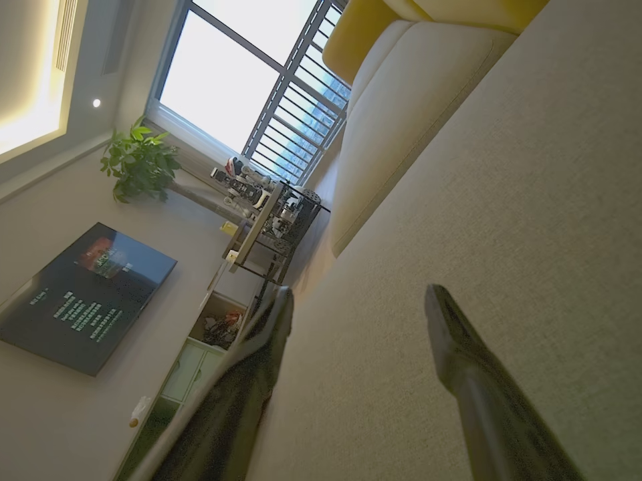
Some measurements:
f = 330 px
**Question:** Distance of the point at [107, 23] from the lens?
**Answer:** roughly 124.7 inches

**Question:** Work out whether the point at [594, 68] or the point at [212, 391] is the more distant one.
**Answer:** the point at [594, 68]

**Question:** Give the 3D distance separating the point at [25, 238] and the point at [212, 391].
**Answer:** roughly 139.3 inches

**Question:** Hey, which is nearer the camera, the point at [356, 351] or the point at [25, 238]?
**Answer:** the point at [356, 351]

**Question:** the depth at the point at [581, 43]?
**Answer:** roughly 9.2 inches

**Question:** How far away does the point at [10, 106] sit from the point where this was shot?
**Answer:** roughly 109.8 inches

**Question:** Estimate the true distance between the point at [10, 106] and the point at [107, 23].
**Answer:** roughly 43.2 inches

